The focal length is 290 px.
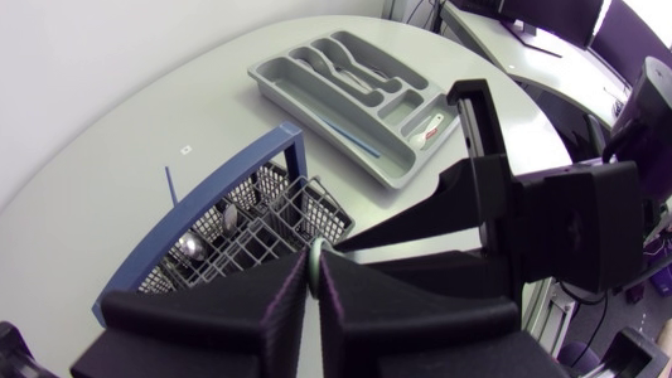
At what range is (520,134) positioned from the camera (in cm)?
57.9

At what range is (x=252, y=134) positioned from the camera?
1.578ft

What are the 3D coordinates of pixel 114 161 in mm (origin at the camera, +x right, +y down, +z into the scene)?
(-412, -48, 414)

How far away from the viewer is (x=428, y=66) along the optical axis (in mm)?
673

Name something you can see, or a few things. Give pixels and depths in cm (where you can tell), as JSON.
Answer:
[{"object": "basket", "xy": [241, 221], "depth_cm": 26.3}, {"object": "grey drawer organizer", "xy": [291, 95]}, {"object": "pale green utensil", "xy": [318, 255], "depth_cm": 9.8}]

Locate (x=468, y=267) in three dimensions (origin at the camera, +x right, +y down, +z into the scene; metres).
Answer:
(0.058, 0.034, 0.112)

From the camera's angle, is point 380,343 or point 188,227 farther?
point 188,227

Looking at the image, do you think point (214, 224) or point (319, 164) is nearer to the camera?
point (214, 224)

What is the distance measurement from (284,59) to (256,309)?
56.0 cm

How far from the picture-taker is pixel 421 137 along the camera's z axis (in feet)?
1.688

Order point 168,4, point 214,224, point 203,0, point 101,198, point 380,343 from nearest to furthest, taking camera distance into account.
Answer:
point 380,343 < point 214,224 < point 101,198 < point 168,4 < point 203,0

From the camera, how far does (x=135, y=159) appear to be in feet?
1.391

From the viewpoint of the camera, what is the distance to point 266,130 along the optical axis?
1.605 feet

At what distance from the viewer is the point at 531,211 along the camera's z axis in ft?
0.349

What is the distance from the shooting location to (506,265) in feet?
0.369

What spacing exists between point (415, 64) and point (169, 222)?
0.688 metres

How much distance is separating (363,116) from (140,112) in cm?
46.0

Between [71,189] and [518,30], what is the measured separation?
5.573ft
